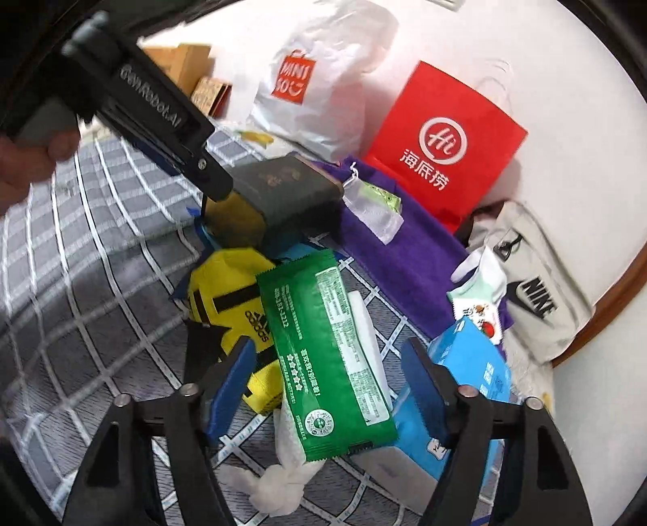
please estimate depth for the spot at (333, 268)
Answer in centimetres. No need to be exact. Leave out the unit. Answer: 16
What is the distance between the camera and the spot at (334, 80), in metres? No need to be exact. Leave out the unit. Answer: 0.31
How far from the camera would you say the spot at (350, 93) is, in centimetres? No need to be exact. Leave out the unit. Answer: 35
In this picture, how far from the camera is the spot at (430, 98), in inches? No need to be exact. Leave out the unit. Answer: 13
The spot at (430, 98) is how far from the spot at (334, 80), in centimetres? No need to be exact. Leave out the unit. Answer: 17
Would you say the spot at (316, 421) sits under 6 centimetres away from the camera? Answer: nope
